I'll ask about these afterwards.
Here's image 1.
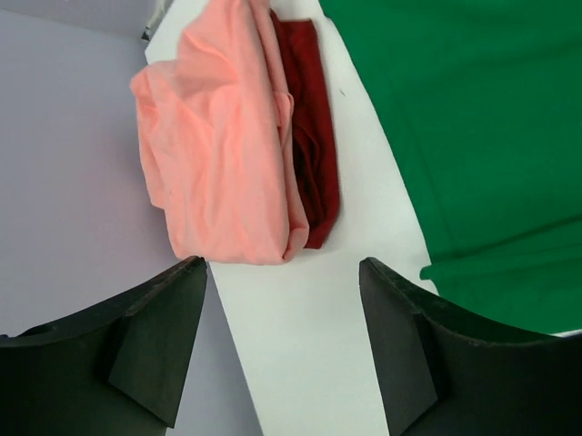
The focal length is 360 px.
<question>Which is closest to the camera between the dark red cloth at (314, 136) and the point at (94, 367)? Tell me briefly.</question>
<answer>The point at (94, 367), by the look of it.</answer>
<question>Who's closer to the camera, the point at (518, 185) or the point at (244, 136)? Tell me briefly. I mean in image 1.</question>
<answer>The point at (518, 185) is closer to the camera.</answer>
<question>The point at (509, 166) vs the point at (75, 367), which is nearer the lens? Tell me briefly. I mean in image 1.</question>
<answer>the point at (75, 367)</answer>
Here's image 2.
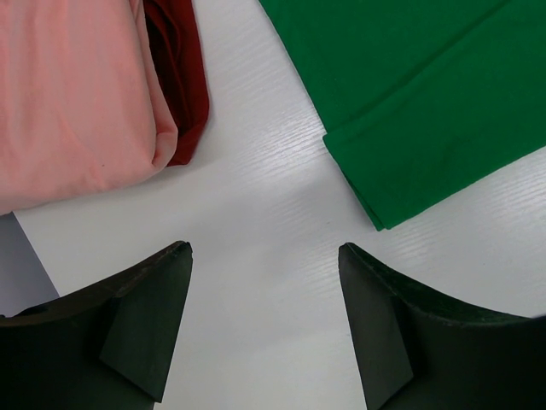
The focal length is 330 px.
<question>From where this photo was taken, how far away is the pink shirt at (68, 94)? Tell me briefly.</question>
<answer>Somewhere near 21.8 cm.</answer>
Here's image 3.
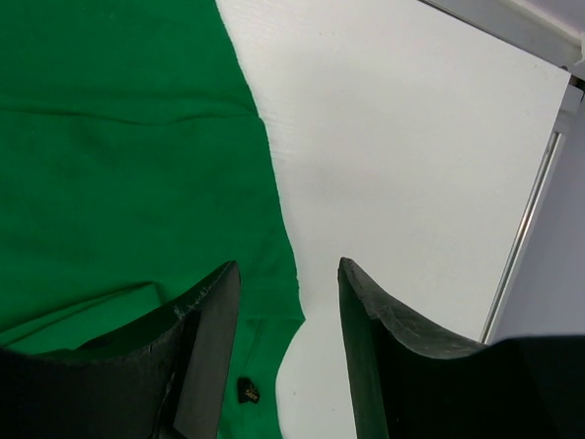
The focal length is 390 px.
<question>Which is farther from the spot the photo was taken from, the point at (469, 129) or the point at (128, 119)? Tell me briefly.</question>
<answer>It would be the point at (469, 129).</answer>
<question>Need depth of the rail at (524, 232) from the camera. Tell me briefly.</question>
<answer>I'd estimate 35.3 cm.</answer>
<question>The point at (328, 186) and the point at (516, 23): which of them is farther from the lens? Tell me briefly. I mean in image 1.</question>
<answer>The point at (328, 186) is the more distant one.</answer>
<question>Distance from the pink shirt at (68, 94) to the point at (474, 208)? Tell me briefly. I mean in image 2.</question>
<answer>roughly 27.9 cm</answer>
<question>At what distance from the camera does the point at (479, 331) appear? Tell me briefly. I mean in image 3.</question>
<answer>Somewhere near 35.1 cm.</answer>
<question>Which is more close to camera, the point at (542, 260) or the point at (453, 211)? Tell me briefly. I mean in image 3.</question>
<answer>The point at (453, 211) is closer to the camera.</answer>
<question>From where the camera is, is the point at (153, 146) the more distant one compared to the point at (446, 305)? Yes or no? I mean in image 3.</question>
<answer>No</answer>
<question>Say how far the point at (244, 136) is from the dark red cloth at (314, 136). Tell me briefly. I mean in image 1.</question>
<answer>It comes to 6.0 cm.</answer>
